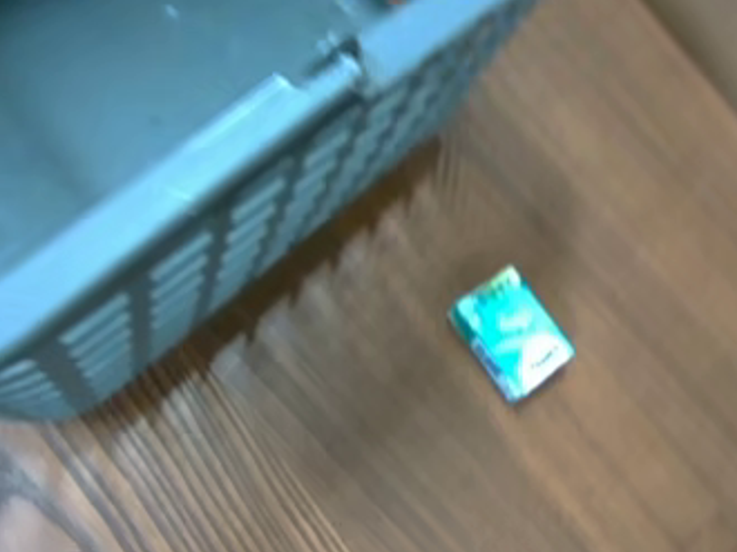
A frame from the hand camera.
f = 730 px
**Question:** Measure the width of the teal packet at (510, 334) from the image. Report lengths in inches.
**Answer:** 2.9

